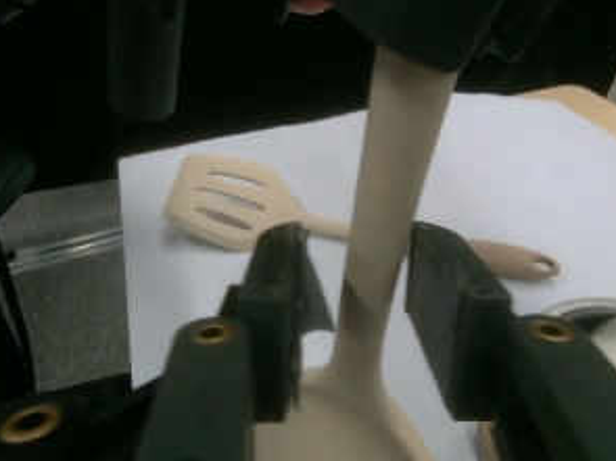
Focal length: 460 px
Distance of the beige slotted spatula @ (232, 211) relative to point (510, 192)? 0.252 meters
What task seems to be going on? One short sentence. A gripper is handling a beige kitchen utensil over a white table.
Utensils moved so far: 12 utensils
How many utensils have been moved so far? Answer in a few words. 12 utensils
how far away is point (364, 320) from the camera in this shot 0.120 meters
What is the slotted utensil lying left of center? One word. Spatula
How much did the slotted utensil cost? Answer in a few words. Can't tell from the photo.
